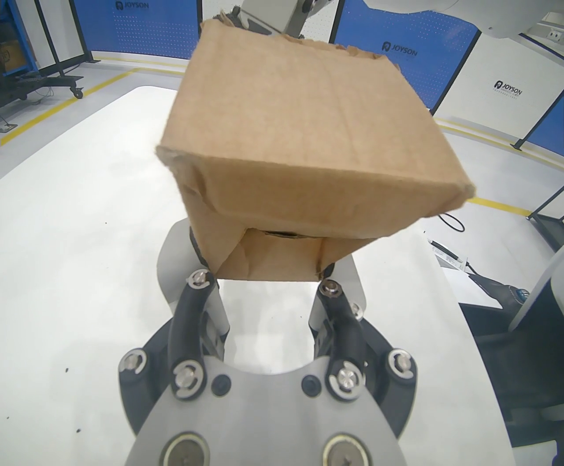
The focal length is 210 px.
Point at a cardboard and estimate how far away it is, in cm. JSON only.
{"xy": [298, 152], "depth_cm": 4.6}
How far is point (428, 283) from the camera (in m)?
0.255
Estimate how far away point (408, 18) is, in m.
1.948
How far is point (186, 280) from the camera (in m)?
0.084
